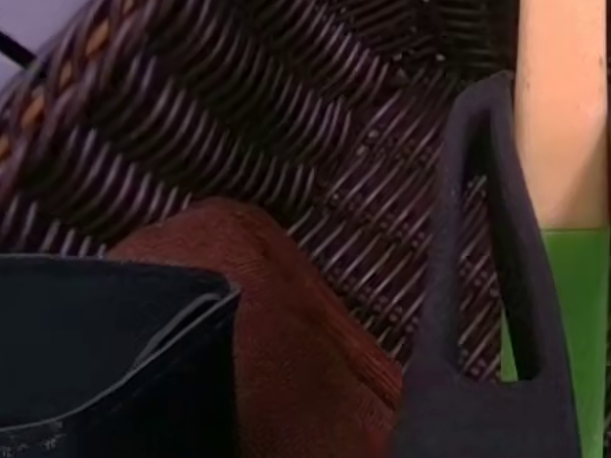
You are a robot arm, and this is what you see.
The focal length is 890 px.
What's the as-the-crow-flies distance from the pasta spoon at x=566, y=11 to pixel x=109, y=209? That's roughly 15.8 cm.
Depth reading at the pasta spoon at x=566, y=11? It's roughly 9.3 cm from the lens.
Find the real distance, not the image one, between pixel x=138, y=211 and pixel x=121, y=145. That's roughly 2.3 cm.
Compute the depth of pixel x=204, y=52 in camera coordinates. 22.4 cm.
